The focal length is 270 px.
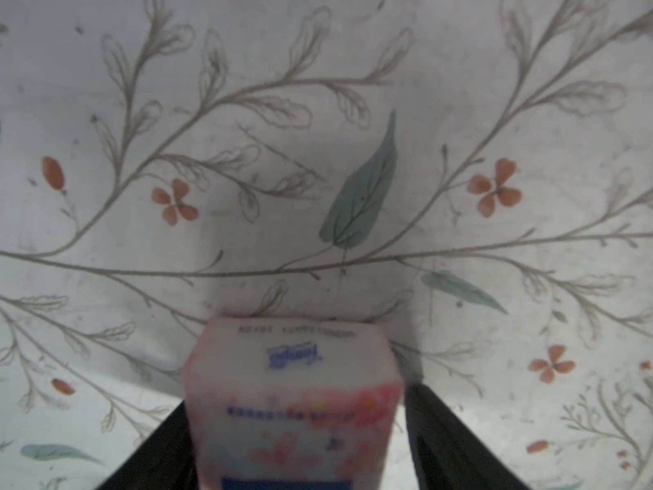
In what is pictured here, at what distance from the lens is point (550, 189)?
7.8cm

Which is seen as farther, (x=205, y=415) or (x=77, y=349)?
(x=77, y=349)

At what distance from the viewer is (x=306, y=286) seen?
0.274ft

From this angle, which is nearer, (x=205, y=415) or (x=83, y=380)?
(x=205, y=415)

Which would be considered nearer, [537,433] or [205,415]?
[205,415]

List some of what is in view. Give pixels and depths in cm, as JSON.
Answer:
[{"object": "pink packet", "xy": [292, 402], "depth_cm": 6.2}]

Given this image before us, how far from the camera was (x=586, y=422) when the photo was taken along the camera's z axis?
0.106 meters

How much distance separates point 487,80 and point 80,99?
100mm

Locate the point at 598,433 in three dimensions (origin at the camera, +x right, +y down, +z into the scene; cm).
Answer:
(9.9, 6.5, 10.8)

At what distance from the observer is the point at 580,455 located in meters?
0.111

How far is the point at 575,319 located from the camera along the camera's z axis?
0.091m

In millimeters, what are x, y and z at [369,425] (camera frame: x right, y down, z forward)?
(10, 40, 66)

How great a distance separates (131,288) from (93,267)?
0.040ft

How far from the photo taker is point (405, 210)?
0.254 feet

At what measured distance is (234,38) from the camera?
62 millimetres

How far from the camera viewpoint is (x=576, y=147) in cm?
7.5

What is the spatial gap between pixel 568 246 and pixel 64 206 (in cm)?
14.3

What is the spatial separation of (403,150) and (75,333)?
11.5 centimetres
